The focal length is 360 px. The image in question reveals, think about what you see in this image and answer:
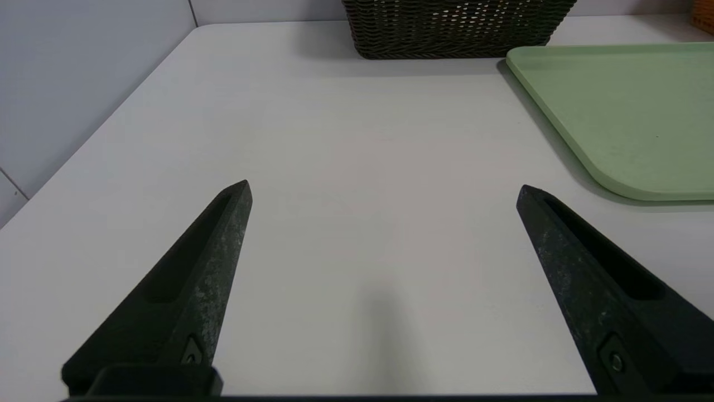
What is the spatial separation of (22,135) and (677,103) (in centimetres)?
57.2

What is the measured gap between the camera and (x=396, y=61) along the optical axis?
443mm

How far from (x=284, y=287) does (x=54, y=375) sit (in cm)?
11.7

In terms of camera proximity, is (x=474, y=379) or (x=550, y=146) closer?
(x=474, y=379)

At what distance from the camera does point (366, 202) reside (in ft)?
0.846

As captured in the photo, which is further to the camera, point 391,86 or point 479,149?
point 391,86

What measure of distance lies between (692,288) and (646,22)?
523 millimetres

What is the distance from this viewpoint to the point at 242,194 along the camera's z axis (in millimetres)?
114

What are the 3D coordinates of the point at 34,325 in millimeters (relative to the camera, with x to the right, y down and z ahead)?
(-176, 67, 194)

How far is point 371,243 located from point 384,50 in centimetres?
29.8

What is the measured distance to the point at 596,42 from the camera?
0.476 m

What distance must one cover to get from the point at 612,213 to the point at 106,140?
1.373 ft

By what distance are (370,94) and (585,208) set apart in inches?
9.05

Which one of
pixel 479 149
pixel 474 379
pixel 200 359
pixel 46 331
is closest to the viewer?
pixel 200 359

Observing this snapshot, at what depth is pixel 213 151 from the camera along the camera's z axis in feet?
1.021

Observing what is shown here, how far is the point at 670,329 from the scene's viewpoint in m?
0.067

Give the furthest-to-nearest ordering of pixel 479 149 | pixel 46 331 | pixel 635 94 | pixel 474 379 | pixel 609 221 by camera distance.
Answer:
pixel 635 94
pixel 479 149
pixel 609 221
pixel 46 331
pixel 474 379

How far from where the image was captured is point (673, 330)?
0.218 ft

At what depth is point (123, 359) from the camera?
6.1 centimetres

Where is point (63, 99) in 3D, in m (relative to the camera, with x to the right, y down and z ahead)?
(-0.257, -0.091, 0.312)

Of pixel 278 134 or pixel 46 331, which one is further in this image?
pixel 278 134

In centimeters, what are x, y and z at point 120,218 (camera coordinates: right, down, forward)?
(-16.8, 1.1, 25.3)

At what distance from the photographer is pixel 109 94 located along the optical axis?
37.1 centimetres
